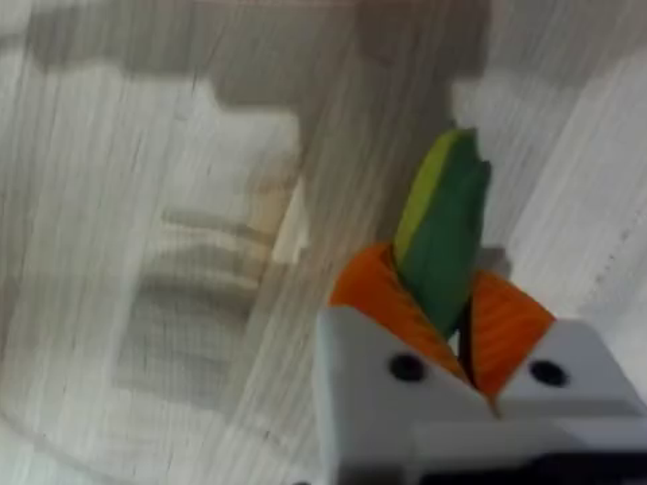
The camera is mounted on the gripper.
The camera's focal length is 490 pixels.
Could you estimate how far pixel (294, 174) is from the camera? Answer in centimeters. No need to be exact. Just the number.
19

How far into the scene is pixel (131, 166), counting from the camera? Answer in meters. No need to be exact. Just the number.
0.18

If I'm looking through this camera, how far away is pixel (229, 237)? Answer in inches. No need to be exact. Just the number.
8

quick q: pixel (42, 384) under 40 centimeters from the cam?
yes

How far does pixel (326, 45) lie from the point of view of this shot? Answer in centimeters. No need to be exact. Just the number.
18

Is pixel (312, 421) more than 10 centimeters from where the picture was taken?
yes

